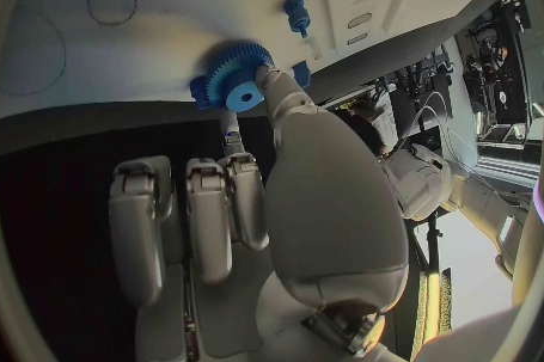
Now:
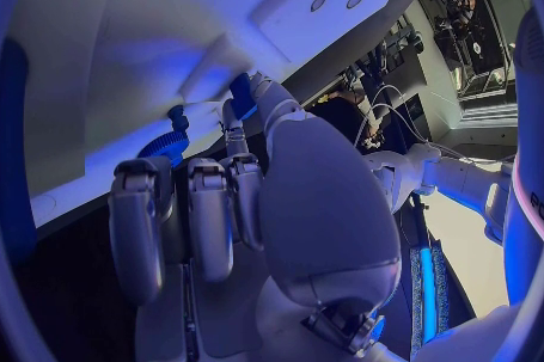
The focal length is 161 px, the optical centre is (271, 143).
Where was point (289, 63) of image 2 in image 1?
[381, 30]
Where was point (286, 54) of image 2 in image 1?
[396, 12]
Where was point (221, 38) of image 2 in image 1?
out of view
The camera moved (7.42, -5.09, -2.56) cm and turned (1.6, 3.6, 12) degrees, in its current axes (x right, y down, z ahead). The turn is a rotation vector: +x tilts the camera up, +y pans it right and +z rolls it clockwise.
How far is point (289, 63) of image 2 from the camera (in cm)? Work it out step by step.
Match in image 1: (381, 30)
Lens distortion: too large to triangulate
Depth by eye ≈ 18.2 cm
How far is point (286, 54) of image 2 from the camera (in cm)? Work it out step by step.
Match in image 1: (396, 12)
Lens distortion: too large to triangulate
Depth by eye ≈ 14.0 cm
